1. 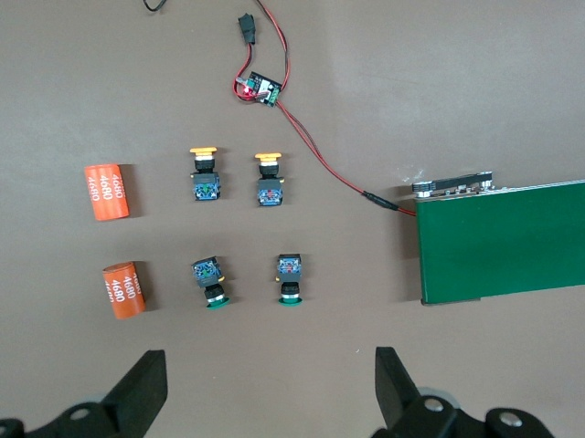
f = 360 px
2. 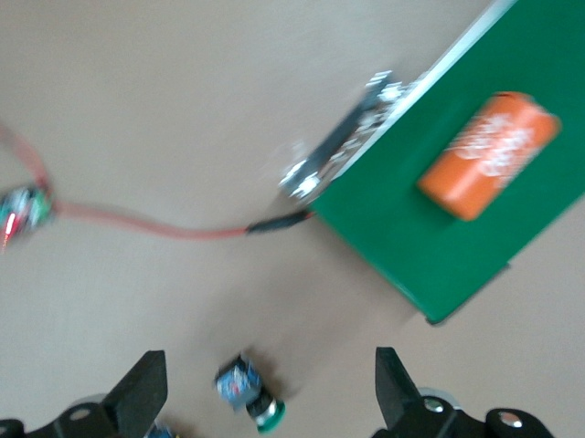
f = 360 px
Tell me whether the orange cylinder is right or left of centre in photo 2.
Right
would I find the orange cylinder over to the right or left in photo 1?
Left
